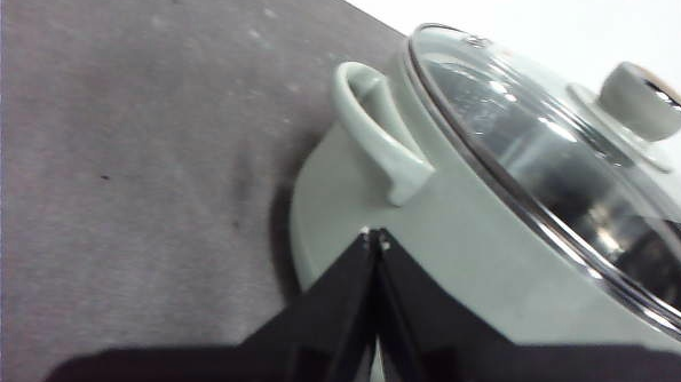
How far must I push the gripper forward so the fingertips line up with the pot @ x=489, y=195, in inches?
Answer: 2.7 in.
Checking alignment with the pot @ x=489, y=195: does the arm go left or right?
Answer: Right.
